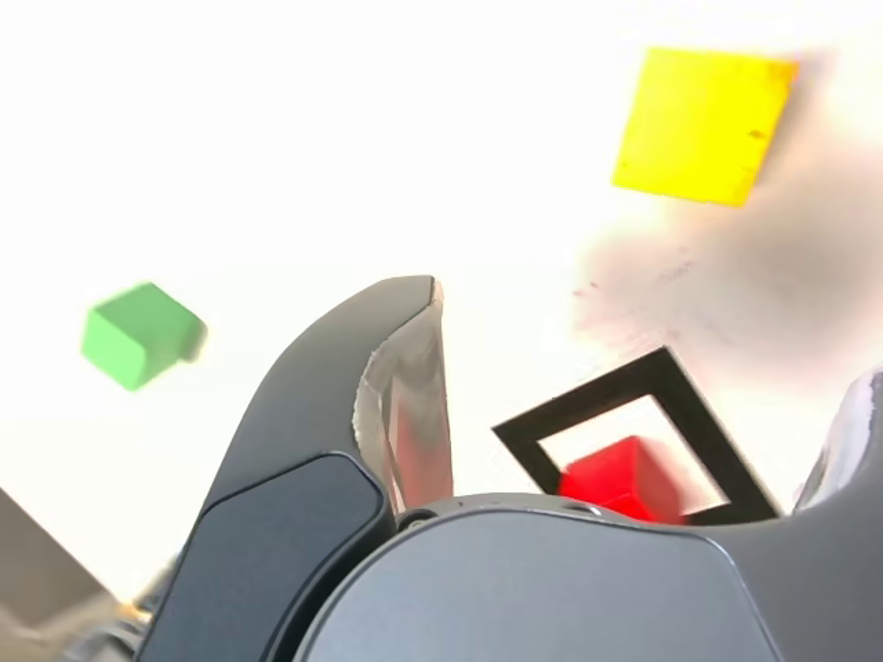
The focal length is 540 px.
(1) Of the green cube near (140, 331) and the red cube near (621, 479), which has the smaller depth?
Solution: The red cube
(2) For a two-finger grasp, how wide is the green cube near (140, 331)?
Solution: 5.7 cm
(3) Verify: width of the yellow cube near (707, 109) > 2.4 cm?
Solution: Yes
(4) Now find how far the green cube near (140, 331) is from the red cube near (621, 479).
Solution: 25.4 cm
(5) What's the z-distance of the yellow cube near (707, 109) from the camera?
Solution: 15.3 cm
